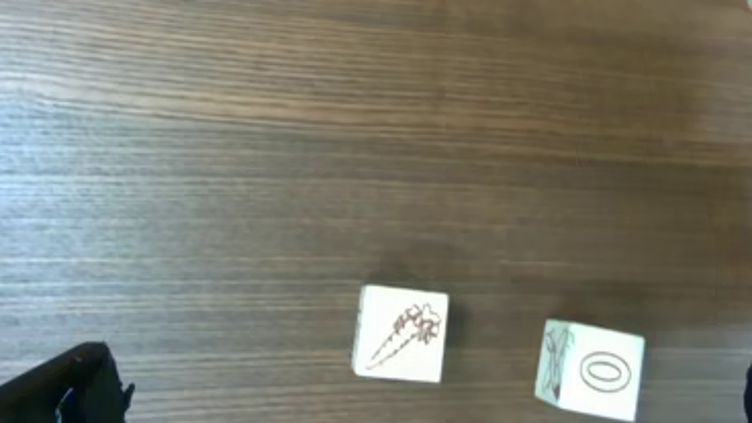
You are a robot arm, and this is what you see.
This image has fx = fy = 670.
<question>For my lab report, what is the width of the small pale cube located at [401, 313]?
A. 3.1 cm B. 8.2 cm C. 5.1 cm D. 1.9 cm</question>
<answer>A</answer>
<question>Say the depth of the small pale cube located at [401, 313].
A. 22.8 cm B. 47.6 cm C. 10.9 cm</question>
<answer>A</answer>
